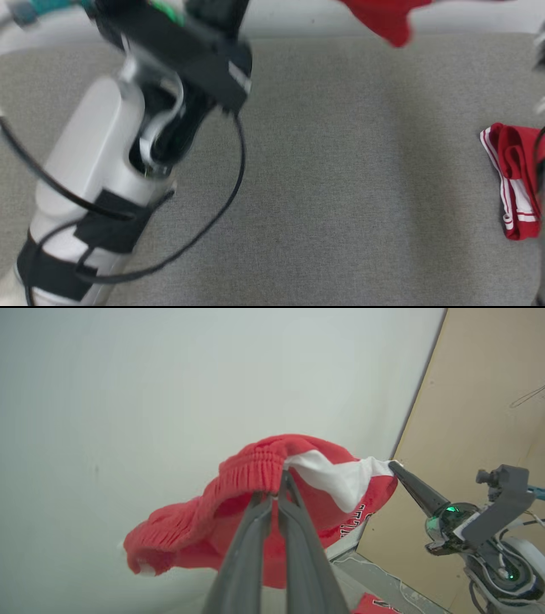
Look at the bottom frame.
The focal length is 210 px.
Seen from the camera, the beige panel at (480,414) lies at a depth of 82.8cm.
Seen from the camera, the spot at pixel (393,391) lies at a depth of 94.7cm.
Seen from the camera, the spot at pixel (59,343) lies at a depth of 25.9cm.
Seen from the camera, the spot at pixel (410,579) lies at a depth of 106.2cm.
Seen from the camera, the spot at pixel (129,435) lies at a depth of 34.8cm.
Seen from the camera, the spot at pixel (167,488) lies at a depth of 41.7cm.
